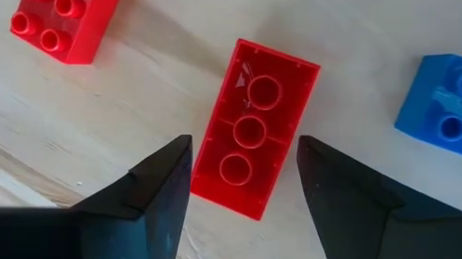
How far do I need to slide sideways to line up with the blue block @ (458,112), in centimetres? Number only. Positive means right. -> 7.0
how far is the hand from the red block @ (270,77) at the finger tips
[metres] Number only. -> 0.028
